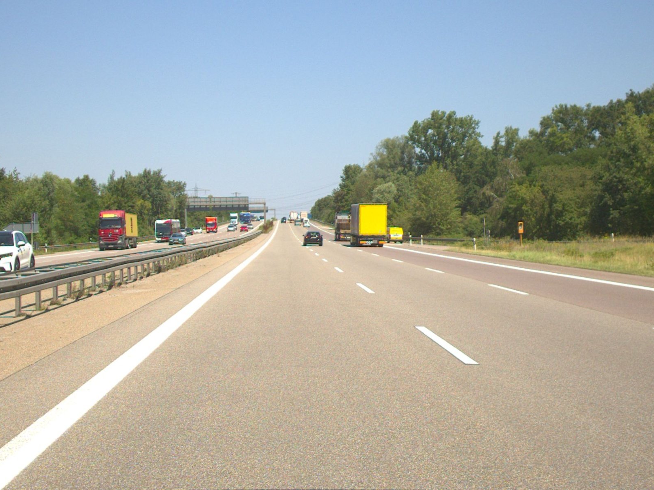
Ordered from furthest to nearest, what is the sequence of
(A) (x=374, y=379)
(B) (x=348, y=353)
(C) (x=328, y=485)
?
(B) (x=348, y=353) → (A) (x=374, y=379) → (C) (x=328, y=485)

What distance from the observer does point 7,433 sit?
1023 centimetres

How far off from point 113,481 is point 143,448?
1.20 metres

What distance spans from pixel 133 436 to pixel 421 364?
619 centimetres

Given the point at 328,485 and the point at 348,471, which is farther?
the point at 348,471

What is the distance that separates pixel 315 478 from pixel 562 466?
1665 mm

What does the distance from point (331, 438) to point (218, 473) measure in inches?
61.5

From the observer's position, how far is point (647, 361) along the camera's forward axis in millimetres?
16613

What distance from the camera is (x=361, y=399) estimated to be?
41.4 ft

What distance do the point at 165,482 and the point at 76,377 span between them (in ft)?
20.1

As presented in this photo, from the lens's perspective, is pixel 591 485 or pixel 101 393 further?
pixel 101 393

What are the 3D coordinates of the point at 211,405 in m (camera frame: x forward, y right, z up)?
(11.98, -0.99, -1.36)

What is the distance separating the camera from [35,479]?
8450 mm

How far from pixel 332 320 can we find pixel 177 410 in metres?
11.6

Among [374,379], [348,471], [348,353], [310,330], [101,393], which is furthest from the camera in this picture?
[310,330]

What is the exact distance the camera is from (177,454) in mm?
9376

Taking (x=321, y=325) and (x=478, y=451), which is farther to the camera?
(x=321, y=325)

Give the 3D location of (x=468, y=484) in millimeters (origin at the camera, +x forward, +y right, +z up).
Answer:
(8414, 849, -1425)

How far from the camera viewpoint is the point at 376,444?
9.93m

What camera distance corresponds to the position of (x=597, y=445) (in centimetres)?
996

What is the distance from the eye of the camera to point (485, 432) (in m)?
10.6

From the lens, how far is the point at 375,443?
9.98 m

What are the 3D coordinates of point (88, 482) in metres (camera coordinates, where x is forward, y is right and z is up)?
(8.29, -1.42, -1.40)
